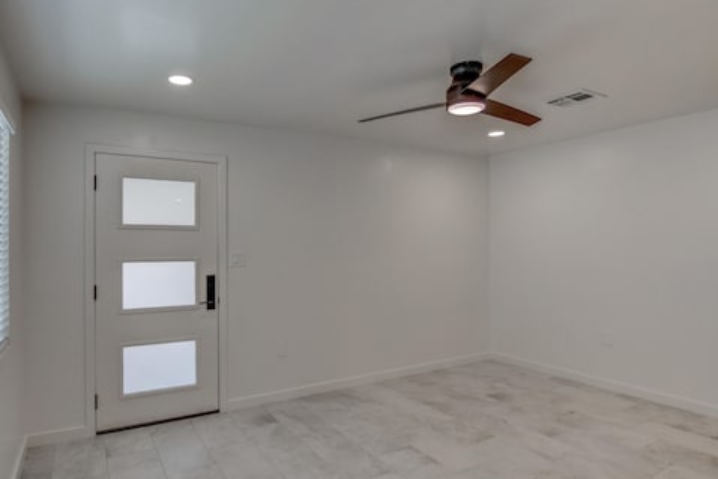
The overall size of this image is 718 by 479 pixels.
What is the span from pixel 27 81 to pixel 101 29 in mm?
1033

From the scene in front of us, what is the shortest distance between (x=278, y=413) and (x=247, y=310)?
3.04ft

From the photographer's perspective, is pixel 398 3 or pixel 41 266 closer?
pixel 398 3

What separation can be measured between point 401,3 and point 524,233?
12.8 ft

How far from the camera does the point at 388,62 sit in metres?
2.69

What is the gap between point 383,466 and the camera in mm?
2932

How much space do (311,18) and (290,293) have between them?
2.63 meters

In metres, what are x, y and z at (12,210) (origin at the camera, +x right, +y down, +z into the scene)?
(-2.17, -0.18, 2.58)

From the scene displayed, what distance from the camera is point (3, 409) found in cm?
221

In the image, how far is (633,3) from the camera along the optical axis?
217cm

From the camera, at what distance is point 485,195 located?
5.75 metres

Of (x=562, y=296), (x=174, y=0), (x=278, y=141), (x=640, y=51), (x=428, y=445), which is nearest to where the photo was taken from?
(x=174, y=0)

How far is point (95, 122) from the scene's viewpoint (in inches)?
129

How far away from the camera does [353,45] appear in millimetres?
2445

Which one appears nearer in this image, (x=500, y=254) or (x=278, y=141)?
(x=278, y=141)

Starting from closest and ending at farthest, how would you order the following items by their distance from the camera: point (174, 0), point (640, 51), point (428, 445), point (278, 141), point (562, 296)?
point (174, 0)
point (640, 51)
point (428, 445)
point (278, 141)
point (562, 296)

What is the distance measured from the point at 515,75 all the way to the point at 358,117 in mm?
1330

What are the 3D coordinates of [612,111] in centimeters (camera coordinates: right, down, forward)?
(206, -106, 394)

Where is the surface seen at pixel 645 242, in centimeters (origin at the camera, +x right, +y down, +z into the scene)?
(260, 3, 441)

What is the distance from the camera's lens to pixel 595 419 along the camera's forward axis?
12.6ft

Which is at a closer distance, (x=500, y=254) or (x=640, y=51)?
(x=640, y=51)

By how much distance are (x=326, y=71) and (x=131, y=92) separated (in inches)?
55.7

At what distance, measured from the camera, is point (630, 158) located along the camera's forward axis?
450 centimetres
